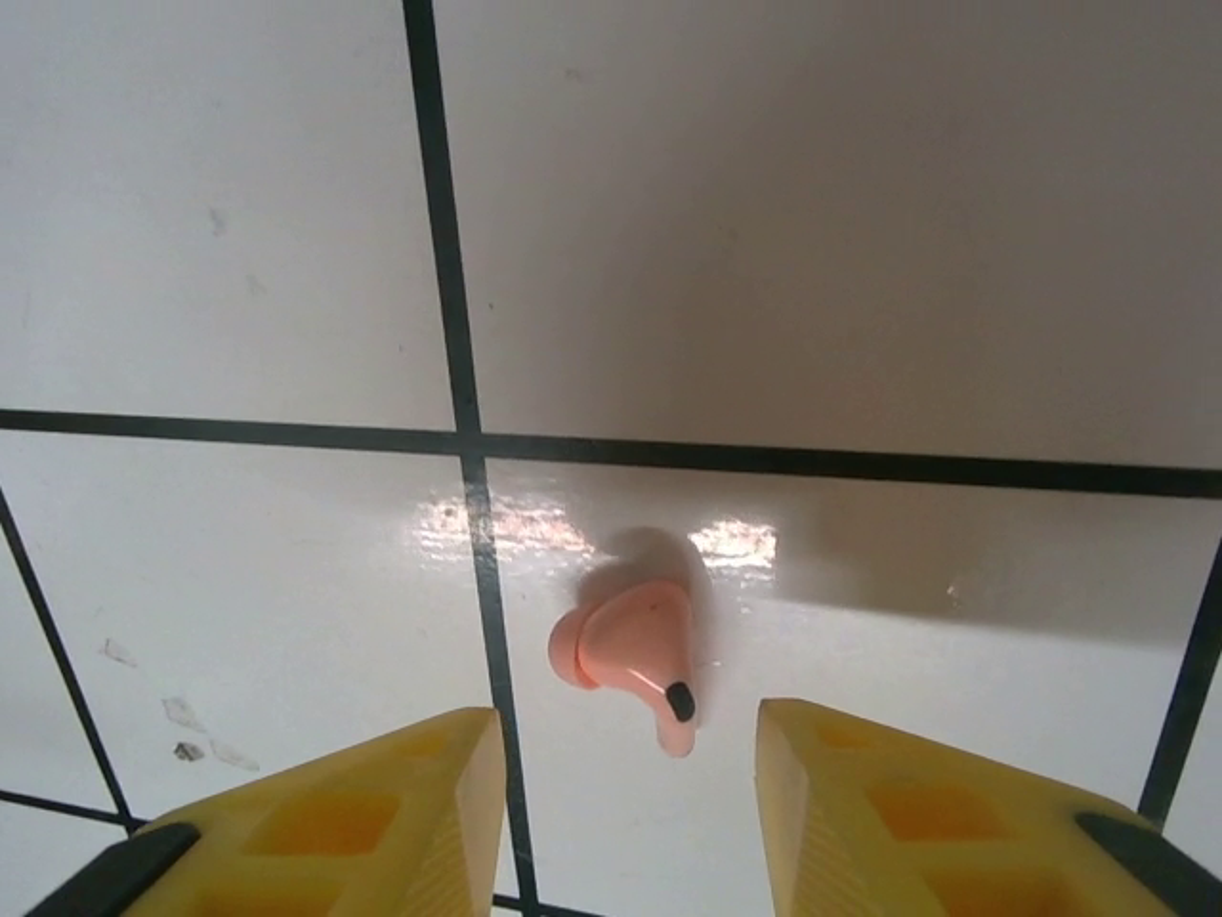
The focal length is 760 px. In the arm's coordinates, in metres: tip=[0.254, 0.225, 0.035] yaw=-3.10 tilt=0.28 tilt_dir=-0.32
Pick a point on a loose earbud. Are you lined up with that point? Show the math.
Loose earbud: pixel (625, 640)
Where the gripper would land: (648, 687)
Error right in the picture ≈ -0.004 m
Error up in the picture ≈ 0.005 m
Picture right, in the arm's axes = (cos(yaw), sin(yaw)) = (cos(-3.10), sin(-3.10)) = (-0.999, -0.042)
Picture up, in the arm's axes = (-sin(yaw), cos(yaw)) = (0.042, -0.999)
Move = error right · picture right + error up · picture up = -0.004 · (-0.999, -0.042) + 0.005 · (0.042, -0.999) = (0.004, -0.005) m
Target = tip + move = (0.254, 0.225) + (0.004, -0.005) = (0.258, 0.220) m
Length of the move = √(0.004² + (-0.005)²) = 0.006 m
Lined up (within 0.02 m)? 0.006 < 0.02, so yes
